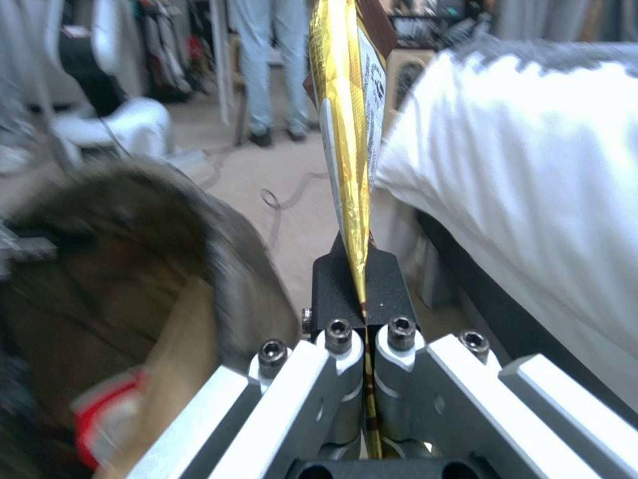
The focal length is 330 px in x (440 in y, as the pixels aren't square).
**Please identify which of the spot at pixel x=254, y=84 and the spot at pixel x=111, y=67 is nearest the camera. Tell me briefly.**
Closer: the spot at pixel x=111, y=67

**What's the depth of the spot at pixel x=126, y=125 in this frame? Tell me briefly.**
Approximately 161 centimetres.

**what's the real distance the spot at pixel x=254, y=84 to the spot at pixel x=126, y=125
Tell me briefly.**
roughly 69 centimetres

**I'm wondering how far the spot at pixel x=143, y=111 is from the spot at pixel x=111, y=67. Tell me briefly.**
Approximately 20 centimetres.

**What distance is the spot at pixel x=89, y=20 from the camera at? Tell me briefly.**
Looks like 150 centimetres.

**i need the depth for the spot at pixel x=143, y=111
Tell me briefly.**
I'd say 168 centimetres.

